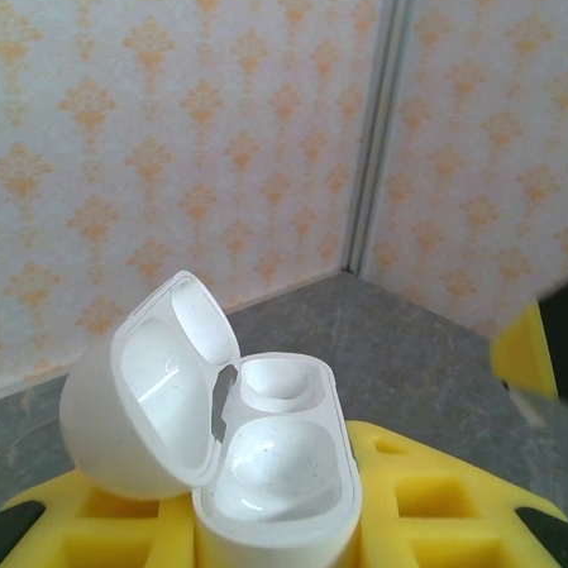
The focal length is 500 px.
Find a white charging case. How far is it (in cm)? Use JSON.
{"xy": [168, 416], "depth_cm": 6.5}
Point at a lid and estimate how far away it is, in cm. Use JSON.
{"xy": [173, 349], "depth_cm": 7.6}
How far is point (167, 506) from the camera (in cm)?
6.4
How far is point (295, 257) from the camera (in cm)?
83.4
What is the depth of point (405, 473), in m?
0.069
